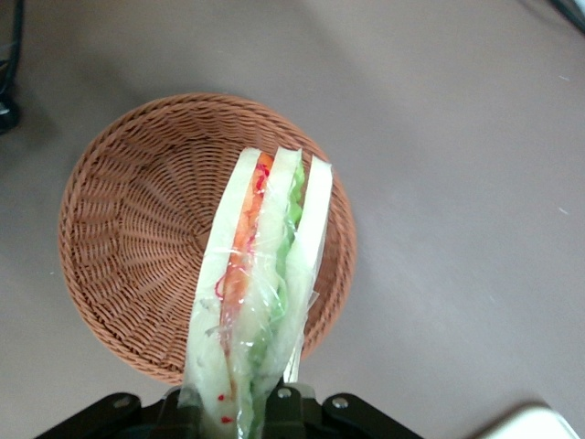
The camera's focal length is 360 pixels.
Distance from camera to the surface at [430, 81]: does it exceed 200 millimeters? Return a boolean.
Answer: True
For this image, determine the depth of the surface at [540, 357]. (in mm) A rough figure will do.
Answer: Roughly 398 millimeters.
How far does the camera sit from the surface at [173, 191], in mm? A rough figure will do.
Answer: Roughly 375 millimeters.
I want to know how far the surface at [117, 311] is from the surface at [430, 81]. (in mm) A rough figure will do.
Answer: Roughly 407 millimeters.
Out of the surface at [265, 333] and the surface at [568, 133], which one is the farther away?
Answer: The surface at [568, 133].
